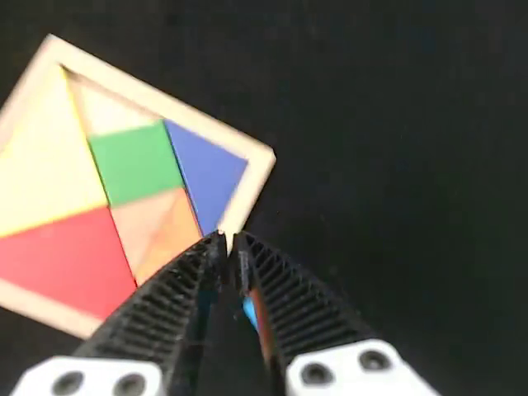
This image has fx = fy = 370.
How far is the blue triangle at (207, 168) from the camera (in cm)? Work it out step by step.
Actual size: about 3.1 cm
Opposite edges: (183, 177), (241, 158)
Size in the image = sqrt((241 - 183)^2 + (177 - 158)^2) = 61 px
Depth = focal length * actual size / size in the image = 370 * 3.1 / 61 = 18.8 cm
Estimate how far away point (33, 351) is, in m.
0.173
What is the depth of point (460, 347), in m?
0.223
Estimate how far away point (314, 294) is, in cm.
9.9
